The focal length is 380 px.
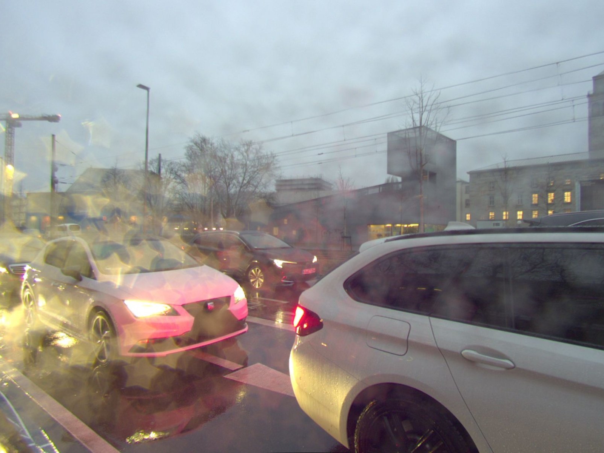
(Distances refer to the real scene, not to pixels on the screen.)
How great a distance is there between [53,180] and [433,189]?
38.9 metres

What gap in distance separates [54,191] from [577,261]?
116ft

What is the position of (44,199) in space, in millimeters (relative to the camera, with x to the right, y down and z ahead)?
(-20072, -2060, 30082)

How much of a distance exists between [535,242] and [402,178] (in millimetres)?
47548

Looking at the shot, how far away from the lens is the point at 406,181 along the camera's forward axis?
47.1m

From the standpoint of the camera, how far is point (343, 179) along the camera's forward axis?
2596 centimetres

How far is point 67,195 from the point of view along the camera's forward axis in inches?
1218

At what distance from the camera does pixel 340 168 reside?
2603 centimetres

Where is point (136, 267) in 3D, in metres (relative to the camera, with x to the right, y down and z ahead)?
(-2.59, 0.63, 5.99)

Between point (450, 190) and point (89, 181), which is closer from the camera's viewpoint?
point (89, 181)

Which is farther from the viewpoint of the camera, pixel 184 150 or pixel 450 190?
pixel 184 150

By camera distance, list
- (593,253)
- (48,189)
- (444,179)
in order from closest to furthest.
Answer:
(593,253) < (48,189) < (444,179)

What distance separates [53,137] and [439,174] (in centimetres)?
4022

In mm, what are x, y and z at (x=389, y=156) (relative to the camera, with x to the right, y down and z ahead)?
(10572, -8172, 44832)

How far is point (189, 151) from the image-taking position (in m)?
78.5

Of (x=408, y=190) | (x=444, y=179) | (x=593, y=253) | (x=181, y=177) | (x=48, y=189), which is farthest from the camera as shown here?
(x=181, y=177)

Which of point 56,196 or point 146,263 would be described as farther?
point 56,196

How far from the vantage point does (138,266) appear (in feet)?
19.7

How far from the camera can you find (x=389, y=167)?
1764 inches

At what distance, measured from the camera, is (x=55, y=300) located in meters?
5.55

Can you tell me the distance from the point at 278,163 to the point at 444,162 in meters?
39.4

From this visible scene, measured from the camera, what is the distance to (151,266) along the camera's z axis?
610cm

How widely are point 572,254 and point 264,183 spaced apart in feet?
261
